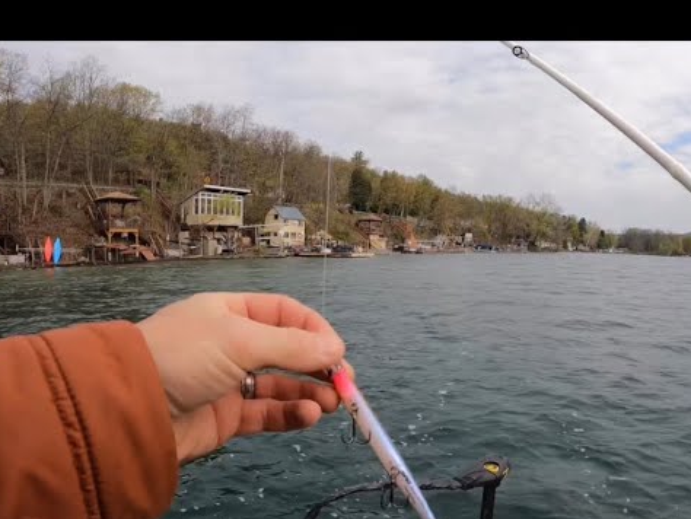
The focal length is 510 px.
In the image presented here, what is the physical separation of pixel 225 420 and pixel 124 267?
30.6 m

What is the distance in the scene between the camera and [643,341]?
58.4ft

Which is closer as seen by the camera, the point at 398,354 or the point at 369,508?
the point at 369,508

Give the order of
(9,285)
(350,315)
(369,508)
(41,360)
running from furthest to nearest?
(9,285)
(350,315)
(369,508)
(41,360)

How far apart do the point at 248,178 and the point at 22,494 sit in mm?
37546

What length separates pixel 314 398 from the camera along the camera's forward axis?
4.91ft

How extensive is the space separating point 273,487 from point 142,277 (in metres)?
22.7

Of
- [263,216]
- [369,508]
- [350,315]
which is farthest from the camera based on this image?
[263,216]

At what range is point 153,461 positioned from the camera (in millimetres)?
712

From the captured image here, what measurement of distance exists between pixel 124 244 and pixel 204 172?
7.88 meters

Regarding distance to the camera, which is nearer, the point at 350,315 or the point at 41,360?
the point at 41,360

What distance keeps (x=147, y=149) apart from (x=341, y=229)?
14.9m

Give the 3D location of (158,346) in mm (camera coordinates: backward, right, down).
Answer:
(-954, -344, 161)

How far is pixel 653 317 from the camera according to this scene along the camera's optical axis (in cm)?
2338

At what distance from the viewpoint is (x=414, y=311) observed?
20796 millimetres

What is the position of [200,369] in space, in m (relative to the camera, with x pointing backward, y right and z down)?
(-1.00, -0.28, 0.22)

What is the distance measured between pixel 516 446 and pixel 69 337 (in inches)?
321

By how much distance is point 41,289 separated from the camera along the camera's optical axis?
23032mm

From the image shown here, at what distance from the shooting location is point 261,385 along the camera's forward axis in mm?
1489

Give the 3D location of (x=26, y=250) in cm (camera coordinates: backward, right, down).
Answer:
(-2749, -1633, -42)

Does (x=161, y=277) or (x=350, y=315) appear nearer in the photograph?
(x=350, y=315)

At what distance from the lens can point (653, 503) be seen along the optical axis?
5.78 m

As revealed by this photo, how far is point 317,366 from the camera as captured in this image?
45.5 inches
